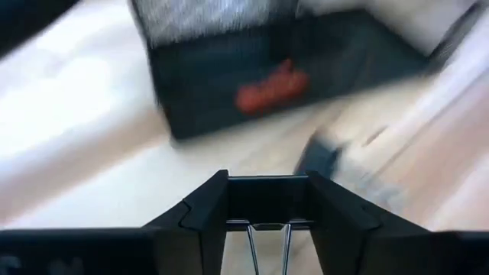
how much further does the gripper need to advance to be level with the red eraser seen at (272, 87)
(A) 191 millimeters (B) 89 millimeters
(B)
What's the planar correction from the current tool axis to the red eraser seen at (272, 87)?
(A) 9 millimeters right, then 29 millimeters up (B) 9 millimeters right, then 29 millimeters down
(A)
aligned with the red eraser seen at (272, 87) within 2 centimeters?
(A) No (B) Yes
(A)
